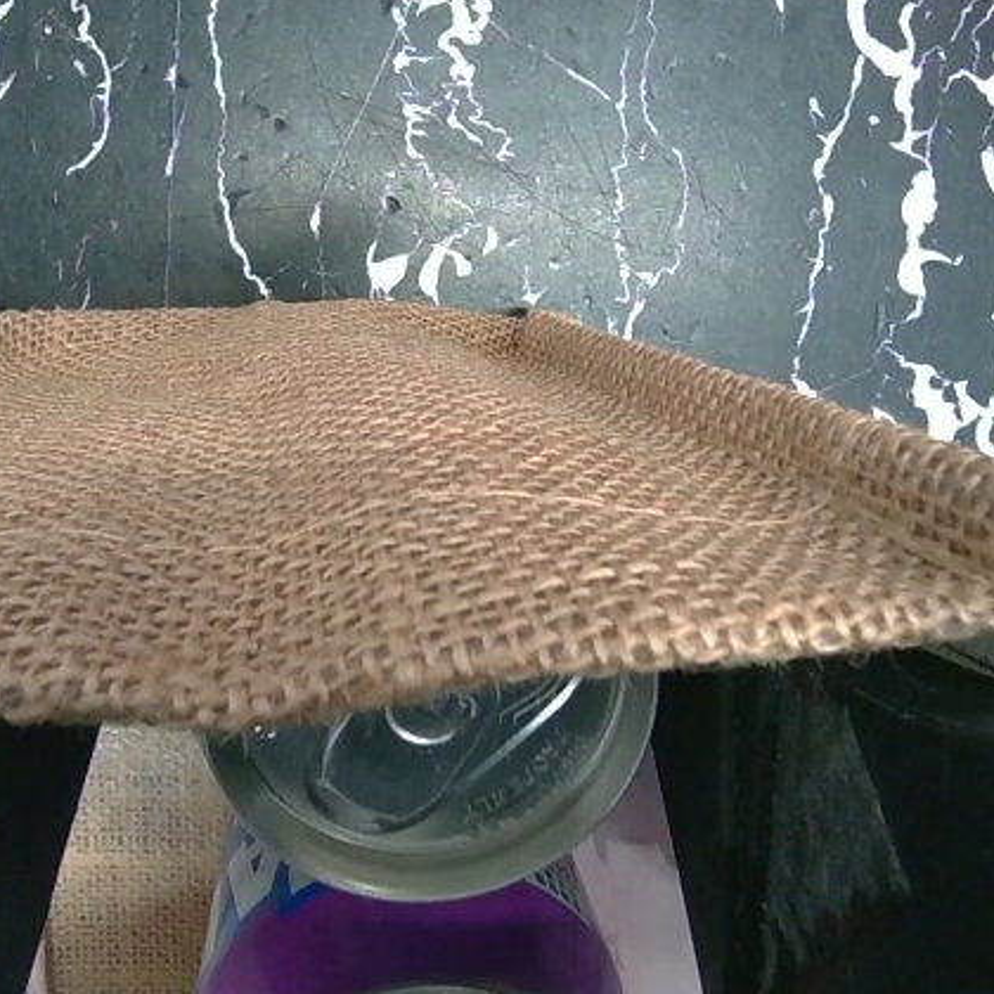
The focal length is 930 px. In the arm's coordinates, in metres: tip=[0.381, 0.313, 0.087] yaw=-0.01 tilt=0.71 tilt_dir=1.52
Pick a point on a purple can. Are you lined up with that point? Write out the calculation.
Purple can: pixel (429, 805)
Where the gripper would land if lowered vertically: (375, 454)
Offset right in the picture ≈ 0.005 m
Offset up in the picture ≈ -0.020 m
Picture right, in the arm's axes = (cos(yaw), sin(yaw)) = (cos(-0.01), sin(-0.01)) = (1.000, -0.010)
Picture up, in the arm's axes = (-sin(yaw), cos(yaw)) = (0.010, 1.000)
Move = offset right × picture right + offset up × picture up = 0.005 × (1.000, -0.010) + (-0.020) × (0.010, 1.000) = (0.005, -0.020) m
Goal = tip + move = (0.381, 0.313) + (0.005, -0.020) = (0.386, 0.293) m
Distance to move = √(0.005² + (-0.020)²) = 0.021 m
Lined up (within 0.02 m)? 0.021 ≥ 0.02, so no
